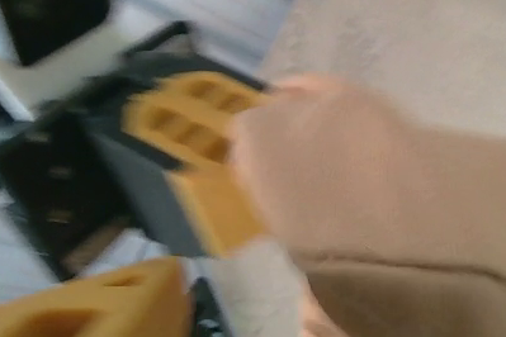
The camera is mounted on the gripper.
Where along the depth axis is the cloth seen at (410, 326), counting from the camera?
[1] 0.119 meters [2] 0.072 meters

2

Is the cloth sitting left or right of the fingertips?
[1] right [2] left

1

